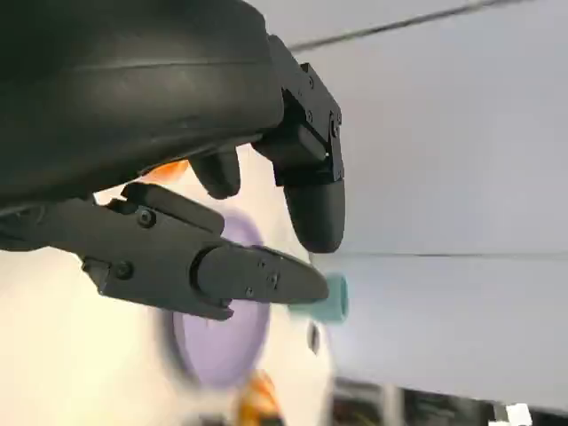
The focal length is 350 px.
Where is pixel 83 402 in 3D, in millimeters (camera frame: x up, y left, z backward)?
(-136, 148, -249)

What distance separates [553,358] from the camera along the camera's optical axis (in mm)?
664

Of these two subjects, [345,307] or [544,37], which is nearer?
[544,37]

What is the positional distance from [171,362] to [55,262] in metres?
0.159

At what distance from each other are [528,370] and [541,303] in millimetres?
175

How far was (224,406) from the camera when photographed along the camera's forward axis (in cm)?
41.6

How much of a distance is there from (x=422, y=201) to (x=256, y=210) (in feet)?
0.964

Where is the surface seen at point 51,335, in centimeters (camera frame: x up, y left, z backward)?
(-8.2, 16.0, -23.3)

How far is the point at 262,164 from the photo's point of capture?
0.580 meters

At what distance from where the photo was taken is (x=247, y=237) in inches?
18.22

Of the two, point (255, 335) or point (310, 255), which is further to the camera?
point (310, 255)

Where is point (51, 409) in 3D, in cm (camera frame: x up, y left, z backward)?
(-12.9, 15.7, -22.8)

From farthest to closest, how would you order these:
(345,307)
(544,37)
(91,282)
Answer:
(345,307) → (544,37) → (91,282)

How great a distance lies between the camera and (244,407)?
0.448 metres

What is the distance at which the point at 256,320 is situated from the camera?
479mm

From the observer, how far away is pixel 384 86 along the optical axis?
544 millimetres

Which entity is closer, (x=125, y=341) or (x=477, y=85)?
(x=125, y=341)

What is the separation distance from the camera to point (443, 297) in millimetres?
691

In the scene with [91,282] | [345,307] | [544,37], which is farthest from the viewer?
[345,307]

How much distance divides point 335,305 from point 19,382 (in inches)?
18.36

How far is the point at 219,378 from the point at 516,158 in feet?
1.707

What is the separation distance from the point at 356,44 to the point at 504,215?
36.6 cm

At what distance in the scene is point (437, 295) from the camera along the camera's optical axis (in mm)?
694
